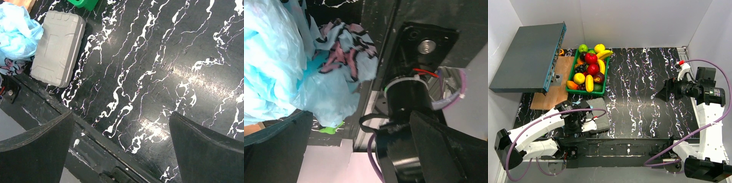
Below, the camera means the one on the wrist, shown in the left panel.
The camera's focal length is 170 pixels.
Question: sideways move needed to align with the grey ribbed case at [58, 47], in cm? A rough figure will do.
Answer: 17 cm left

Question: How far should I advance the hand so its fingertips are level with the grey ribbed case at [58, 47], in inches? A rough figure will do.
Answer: 12 in

